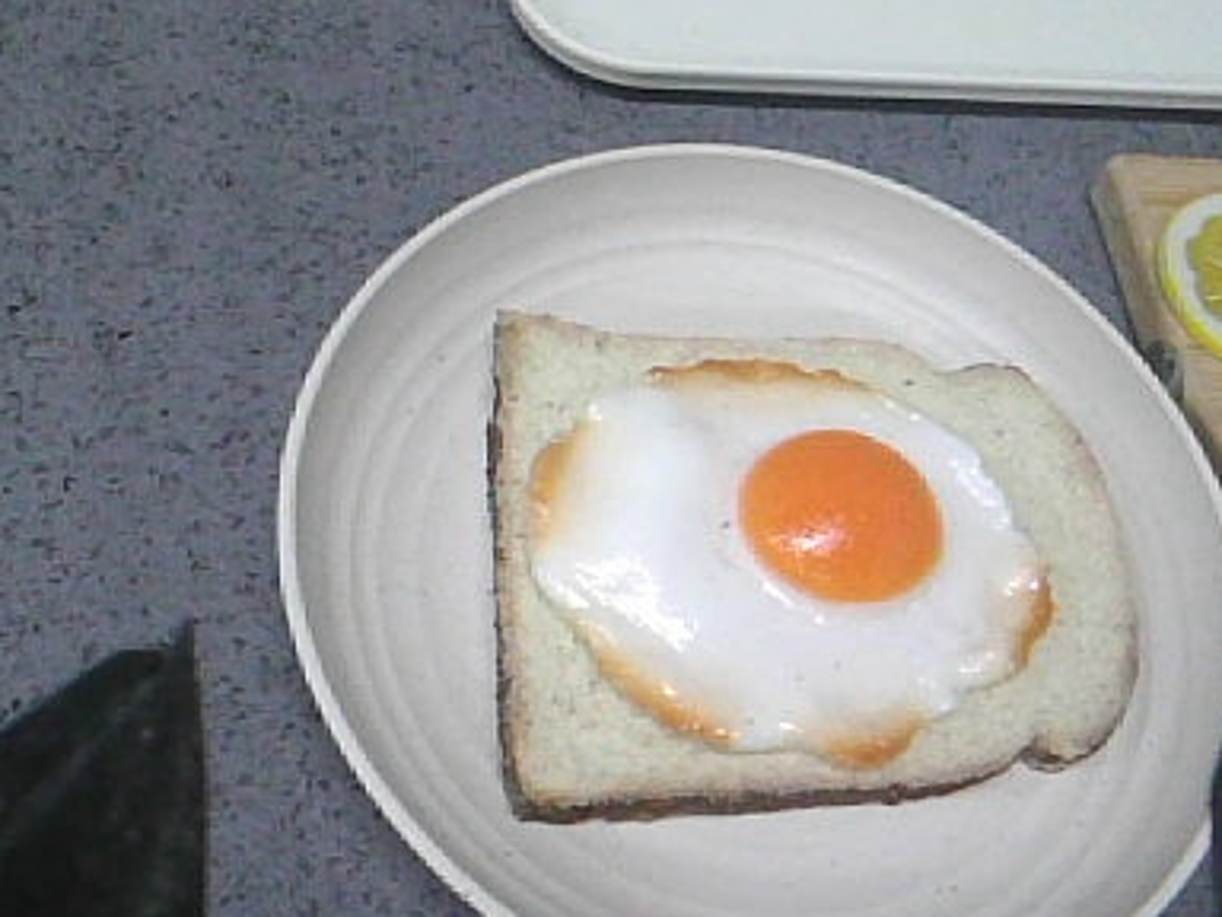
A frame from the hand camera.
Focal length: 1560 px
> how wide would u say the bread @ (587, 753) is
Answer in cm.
13.2 cm
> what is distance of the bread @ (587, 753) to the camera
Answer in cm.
28.5 cm
